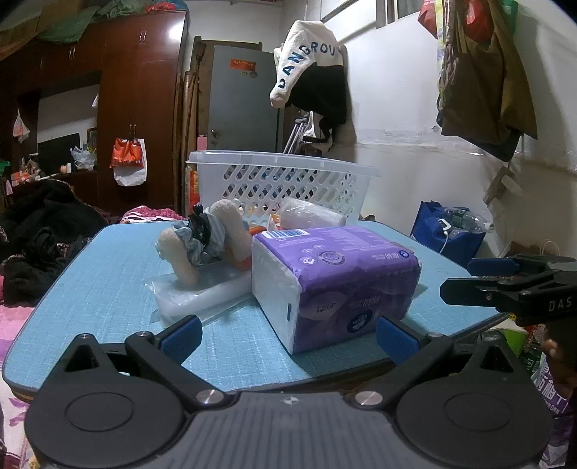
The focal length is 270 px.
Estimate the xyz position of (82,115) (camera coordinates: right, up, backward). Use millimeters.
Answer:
(-2301, 1592, -2010)

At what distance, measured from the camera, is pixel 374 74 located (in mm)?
1126

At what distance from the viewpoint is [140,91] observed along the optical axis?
1834 millimetres

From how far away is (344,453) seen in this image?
0.131 feet

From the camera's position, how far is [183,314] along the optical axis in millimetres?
215

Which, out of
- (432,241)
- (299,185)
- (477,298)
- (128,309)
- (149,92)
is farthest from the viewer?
(149,92)

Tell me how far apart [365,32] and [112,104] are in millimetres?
2185

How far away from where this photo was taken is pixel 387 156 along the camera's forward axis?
1158mm

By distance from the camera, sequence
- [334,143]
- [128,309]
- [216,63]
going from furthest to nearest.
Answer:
1. [216,63]
2. [334,143]
3. [128,309]

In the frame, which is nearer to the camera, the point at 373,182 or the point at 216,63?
the point at 373,182

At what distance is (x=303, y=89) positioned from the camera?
4.122 feet

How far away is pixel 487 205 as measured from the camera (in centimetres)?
66.0

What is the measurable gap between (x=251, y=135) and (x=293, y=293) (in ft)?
9.349

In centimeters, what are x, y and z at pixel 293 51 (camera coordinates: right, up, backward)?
(2.4, 110.8, -113.2)

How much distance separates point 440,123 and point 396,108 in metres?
0.527

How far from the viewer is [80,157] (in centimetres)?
191.6

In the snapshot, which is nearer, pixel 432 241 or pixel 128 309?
pixel 128 309

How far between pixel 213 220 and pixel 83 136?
125.33 inches

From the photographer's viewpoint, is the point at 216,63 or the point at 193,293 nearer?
the point at 193,293

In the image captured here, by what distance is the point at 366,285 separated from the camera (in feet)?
0.636

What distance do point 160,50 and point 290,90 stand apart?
165.4 centimetres

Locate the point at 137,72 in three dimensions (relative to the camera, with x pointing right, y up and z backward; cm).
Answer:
(-138.6, 170.6, -173.9)

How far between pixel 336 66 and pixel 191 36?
210.4 cm
